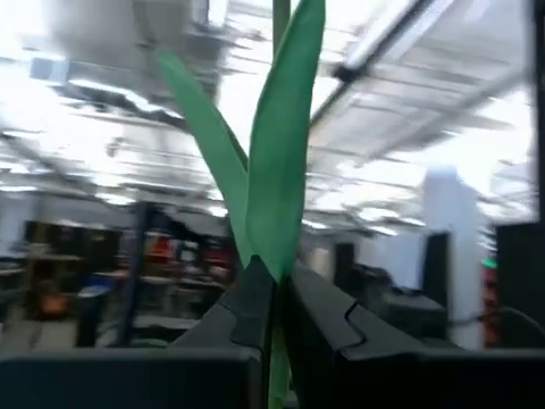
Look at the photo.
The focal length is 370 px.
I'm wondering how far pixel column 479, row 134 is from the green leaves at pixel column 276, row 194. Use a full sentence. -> From the green leaves at pixel column 276, row 194 to pixel column 479, row 134 it is 4.62 m.
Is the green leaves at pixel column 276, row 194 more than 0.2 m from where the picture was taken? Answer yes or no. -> No.
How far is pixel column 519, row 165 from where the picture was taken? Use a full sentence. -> Looking through the camera, pixel column 519, row 165 is about 4.15 m away.
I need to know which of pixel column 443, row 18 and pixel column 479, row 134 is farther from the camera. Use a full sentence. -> Depth comparison of pixel column 443, row 18 and pixel column 479, row 134: the farther is pixel column 479, row 134.
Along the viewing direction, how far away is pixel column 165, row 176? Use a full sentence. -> The camera sees pixel column 165, row 176 at a depth of 4.93 m.
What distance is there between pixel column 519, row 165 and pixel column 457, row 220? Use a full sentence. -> Between pixel column 519, row 165 and pixel column 457, row 220, the distance is 0.89 m.
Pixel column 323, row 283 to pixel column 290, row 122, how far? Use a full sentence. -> The Euclidean distance from pixel column 323, row 283 to pixel column 290, row 122 measures 0.04 m.
